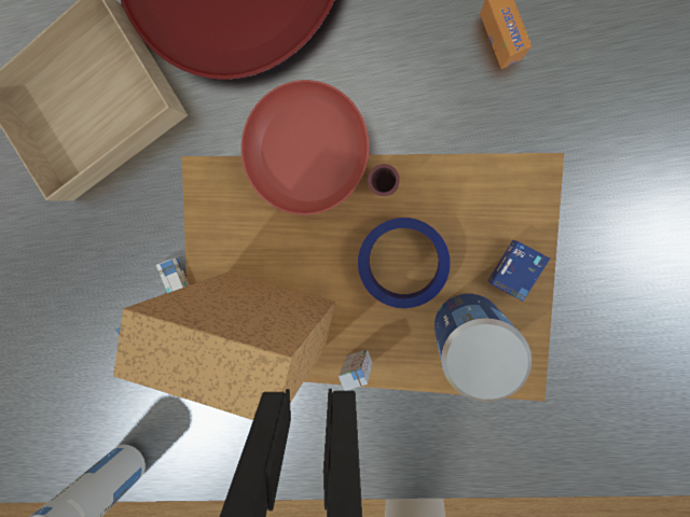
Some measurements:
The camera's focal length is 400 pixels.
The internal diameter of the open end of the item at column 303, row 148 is 13.7cm.
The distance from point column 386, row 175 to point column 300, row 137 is 10.6cm.
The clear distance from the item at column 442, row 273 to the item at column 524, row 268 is 4.4cm.
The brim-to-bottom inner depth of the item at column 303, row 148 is 2.1cm.
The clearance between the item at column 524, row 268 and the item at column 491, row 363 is 1.7cm.
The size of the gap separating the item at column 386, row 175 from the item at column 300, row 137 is 0.9cm.
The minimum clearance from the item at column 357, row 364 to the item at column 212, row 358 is 2.8cm.
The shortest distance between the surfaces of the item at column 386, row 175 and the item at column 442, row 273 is 2.5cm.
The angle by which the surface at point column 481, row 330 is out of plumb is 88°.
